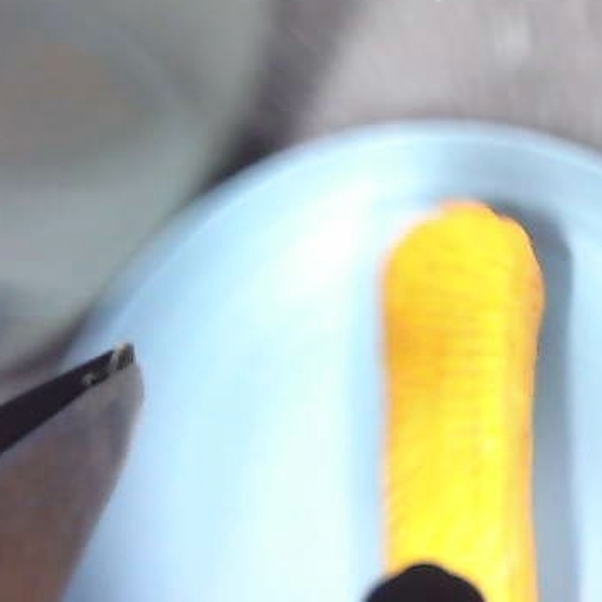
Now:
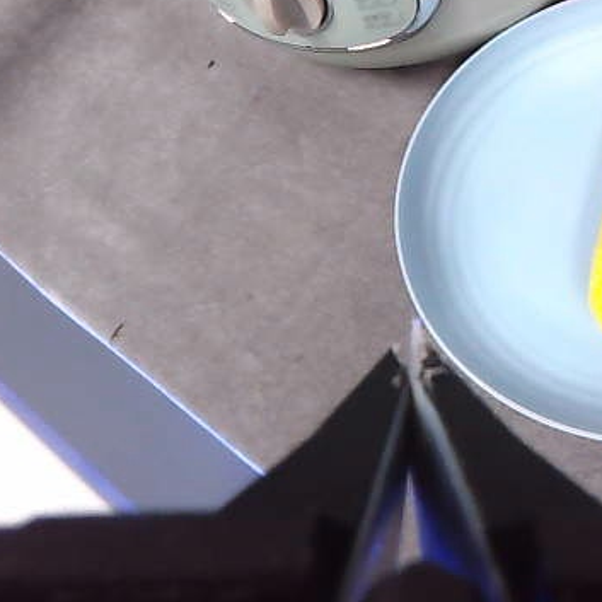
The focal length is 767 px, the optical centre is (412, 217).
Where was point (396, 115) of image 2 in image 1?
hidden
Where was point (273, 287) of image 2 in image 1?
out of view
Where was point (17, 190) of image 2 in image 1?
out of view
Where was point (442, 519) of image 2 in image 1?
on the gripper
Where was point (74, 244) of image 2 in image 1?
out of view
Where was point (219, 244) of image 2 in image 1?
out of view
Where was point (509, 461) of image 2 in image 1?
on the gripper
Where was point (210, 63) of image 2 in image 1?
out of view
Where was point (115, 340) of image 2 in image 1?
out of view
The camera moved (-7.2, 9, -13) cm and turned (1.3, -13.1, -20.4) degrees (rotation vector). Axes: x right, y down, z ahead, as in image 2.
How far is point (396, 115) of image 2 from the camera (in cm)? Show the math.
In image 1: hidden, so can't triangulate
Depth by eye ≈ 38.6 cm
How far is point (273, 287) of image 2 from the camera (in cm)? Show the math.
In image 1: out of view, so can't triangulate
Depth by eye ≈ 36.5 cm
